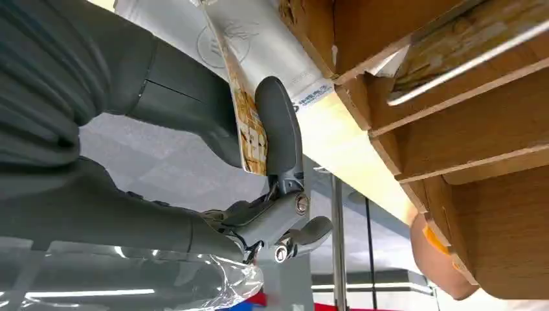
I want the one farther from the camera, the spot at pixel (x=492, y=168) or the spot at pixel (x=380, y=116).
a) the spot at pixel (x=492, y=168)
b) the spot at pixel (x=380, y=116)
a
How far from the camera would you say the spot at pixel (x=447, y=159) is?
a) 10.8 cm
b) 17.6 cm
a
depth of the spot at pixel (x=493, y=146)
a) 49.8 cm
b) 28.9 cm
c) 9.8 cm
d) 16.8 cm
c
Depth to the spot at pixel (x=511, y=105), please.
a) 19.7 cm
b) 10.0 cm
b
